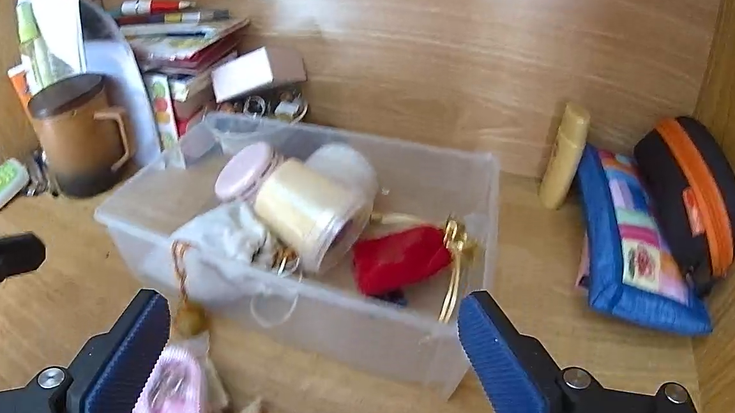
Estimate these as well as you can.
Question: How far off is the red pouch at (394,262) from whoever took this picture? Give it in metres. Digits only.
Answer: 0.253

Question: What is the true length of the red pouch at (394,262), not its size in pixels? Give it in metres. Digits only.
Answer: 0.067

